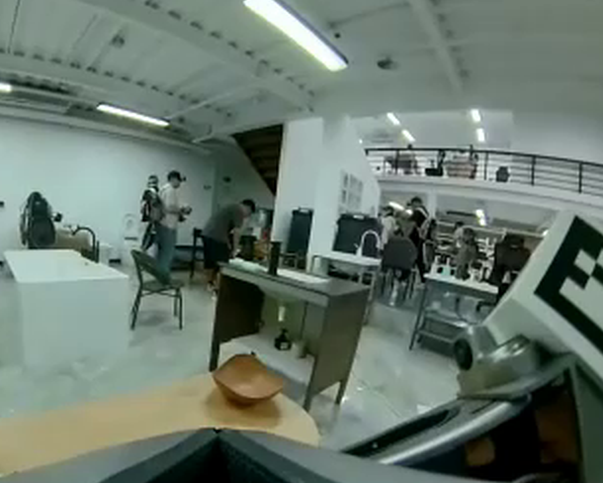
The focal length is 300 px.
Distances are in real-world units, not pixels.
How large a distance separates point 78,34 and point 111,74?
3.128ft

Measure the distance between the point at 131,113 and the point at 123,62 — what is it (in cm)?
90.9

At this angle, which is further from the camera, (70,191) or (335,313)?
(70,191)

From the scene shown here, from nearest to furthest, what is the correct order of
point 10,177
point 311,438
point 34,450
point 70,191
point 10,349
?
1. point 34,450
2. point 311,438
3. point 10,349
4. point 10,177
5. point 70,191

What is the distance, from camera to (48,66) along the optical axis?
2540 millimetres

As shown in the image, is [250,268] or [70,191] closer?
[250,268]

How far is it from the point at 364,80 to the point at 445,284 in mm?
2406

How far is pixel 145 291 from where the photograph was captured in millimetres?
2327

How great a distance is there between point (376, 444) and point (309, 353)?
69.29 inches

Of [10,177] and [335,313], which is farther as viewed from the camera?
[10,177]

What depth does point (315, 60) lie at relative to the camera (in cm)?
314.6

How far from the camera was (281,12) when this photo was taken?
6.326 ft

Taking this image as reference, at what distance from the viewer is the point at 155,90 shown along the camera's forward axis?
12.343ft

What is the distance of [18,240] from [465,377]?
5194 millimetres

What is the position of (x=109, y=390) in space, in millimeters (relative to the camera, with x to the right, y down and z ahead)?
(-1025, 824, 1278)

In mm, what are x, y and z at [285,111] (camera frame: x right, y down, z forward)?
(-164, -1828, 4185)

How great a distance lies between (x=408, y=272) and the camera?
4043 mm

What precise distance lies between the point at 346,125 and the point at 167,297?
3.150 metres

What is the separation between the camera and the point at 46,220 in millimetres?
2736

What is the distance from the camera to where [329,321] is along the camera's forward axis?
1395mm

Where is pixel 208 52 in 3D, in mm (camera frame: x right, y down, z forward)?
(-792, -1871, 2629)

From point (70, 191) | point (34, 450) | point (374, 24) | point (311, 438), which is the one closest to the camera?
point (34, 450)

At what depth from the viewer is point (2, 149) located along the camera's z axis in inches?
114.41
